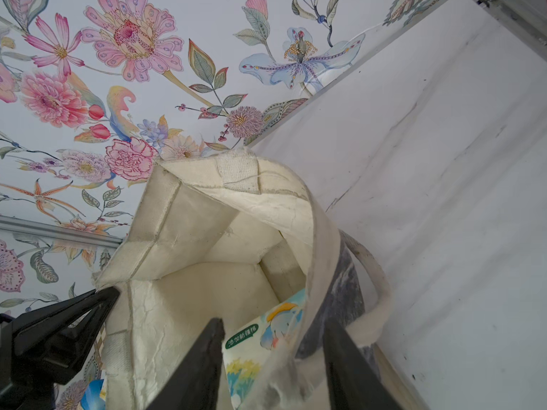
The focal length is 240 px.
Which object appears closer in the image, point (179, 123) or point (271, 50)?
point (271, 50)

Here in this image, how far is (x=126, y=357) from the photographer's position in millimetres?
262

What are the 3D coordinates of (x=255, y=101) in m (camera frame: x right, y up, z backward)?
(-0.040, 0.218, -0.530)

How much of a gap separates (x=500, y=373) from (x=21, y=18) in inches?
29.00

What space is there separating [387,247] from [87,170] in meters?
0.71

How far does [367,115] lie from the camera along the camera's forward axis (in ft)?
1.34

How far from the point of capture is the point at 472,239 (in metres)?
0.28

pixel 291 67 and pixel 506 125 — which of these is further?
pixel 291 67

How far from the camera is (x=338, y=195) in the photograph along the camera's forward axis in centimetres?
40.0

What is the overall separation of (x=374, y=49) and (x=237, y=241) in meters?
0.42

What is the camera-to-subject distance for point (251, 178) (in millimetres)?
192

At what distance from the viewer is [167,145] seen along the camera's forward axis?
0.59m

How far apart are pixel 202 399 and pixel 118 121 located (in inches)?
23.23

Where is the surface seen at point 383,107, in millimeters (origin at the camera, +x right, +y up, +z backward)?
(182, 151, -392)

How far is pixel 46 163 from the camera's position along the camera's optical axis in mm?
576

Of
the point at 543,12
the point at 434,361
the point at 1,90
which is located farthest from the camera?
the point at 1,90

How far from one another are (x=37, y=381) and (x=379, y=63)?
0.59 metres

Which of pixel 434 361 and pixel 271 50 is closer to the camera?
pixel 434 361

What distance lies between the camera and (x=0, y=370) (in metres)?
0.20

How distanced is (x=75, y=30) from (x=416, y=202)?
0.57m

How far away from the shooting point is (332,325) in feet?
0.29

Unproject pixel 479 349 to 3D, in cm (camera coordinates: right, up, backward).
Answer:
(21.2, -13.9, -25.3)

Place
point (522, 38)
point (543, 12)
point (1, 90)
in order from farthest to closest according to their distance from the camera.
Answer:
1. point (1, 90)
2. point (543, 12)
3. point (522, 38)
